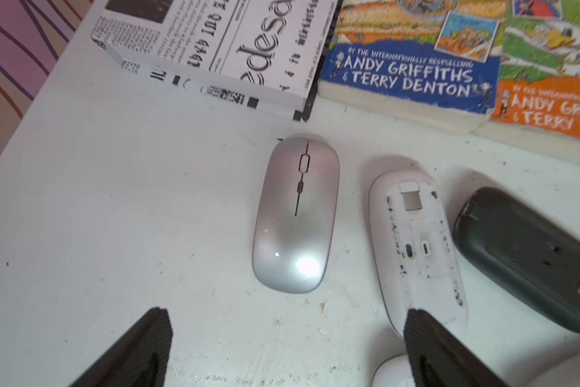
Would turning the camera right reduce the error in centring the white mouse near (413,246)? yes
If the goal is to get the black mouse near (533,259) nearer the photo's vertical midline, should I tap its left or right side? right
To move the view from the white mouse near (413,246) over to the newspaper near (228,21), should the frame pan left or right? left
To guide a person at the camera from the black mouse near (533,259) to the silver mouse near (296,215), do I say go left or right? left
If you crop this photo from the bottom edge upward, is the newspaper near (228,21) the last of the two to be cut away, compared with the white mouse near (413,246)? yes
